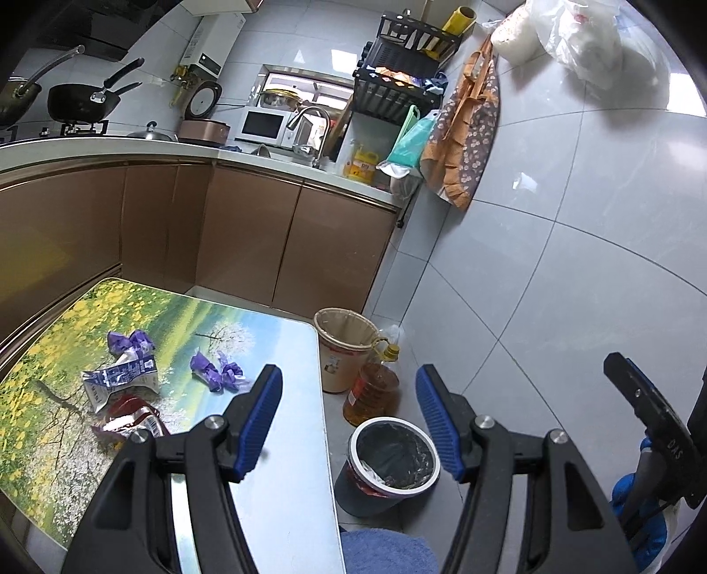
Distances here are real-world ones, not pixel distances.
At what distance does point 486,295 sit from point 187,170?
1.136m

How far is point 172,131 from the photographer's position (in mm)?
1198

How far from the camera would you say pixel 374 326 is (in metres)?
1.141

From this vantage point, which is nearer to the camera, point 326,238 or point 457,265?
point 457,265

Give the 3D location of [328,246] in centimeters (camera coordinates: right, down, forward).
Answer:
(-10.0, -23.8, 124.5)

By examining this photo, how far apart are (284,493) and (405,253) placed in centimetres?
97.4

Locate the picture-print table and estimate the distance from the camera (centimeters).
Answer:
(283,442), 33.9 centimeters

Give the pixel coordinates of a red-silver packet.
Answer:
(128,420)

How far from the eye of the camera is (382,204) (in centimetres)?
116.6

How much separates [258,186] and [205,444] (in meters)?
1.242

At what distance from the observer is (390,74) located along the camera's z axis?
91.7 centimetres

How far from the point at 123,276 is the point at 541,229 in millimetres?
1184

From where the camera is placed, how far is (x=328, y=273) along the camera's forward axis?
51.16 inches

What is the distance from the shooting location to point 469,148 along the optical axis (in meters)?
0.785

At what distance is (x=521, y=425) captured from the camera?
0.401m

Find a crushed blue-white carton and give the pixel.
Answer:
(119, 380)

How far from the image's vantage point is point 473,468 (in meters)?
0.061

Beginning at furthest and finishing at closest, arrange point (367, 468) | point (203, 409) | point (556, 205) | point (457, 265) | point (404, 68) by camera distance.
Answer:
1. point (404, 68)
2. point (457, 265)
3. point (367, 468)
4. point (556, 205)
5. point (203, 409)

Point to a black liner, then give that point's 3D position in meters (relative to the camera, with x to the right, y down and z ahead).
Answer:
(391, 464), at (0.127, 0.506, 0.708)

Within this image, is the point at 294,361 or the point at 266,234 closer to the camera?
the point at 294,361

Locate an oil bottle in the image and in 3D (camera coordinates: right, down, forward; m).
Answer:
(371, 393), at (0.075, 0.331, 0.898)

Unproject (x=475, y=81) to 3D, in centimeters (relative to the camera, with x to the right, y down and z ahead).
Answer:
(48.2, -83.1, 71.2)
